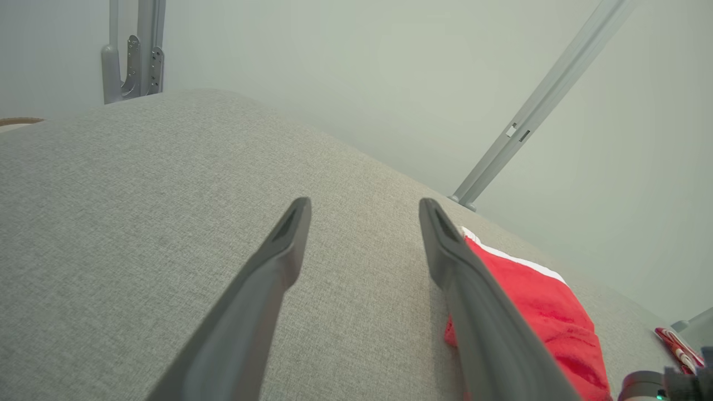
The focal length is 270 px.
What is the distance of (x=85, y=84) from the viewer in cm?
56.4

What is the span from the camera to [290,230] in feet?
0.305

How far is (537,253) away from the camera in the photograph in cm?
45.4

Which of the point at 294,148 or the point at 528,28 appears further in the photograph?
the point at 528,28

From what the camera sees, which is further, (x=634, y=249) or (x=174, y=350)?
(x=634, y=249)

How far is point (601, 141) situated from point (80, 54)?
3.948 ft

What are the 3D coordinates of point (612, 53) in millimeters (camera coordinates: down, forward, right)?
(-310, 568, 565)

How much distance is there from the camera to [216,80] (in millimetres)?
736

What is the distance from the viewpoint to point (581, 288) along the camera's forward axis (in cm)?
41.4

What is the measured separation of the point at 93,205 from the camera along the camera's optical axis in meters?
0.192

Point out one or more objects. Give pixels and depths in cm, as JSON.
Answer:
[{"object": "garment", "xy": [530, 294], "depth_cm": 23.4}]

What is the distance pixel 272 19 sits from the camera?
0.641 meters

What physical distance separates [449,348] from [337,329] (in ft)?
0.325

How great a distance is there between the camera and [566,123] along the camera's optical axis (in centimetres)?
65.8

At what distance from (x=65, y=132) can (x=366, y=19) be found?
584mm

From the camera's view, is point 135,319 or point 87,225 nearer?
point 135,319

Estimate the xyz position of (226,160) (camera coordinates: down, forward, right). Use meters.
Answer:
(-0.035, 0.286, -0.137)

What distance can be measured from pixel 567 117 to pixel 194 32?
959 millimetres
